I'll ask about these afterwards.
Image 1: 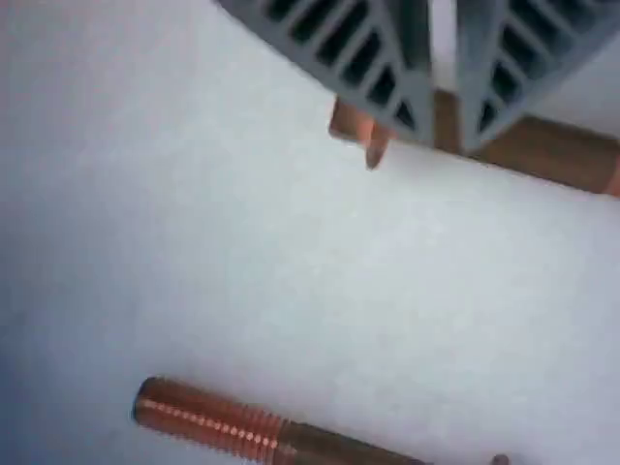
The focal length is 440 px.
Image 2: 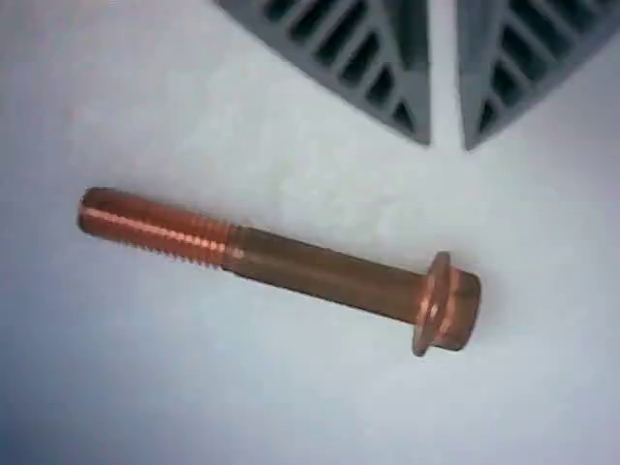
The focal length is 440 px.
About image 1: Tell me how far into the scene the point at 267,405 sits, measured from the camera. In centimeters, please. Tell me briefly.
It's roughly 15.4 centimeters from the lens.
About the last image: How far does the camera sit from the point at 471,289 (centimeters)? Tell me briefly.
16.7 centimeters from the camera.
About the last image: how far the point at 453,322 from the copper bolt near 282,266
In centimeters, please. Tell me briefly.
Roughly 6.8 centimeters.
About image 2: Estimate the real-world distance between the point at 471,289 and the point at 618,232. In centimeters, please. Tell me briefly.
About 8.3 centimeters apart.
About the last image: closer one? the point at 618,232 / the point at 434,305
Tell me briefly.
the point at 434,305
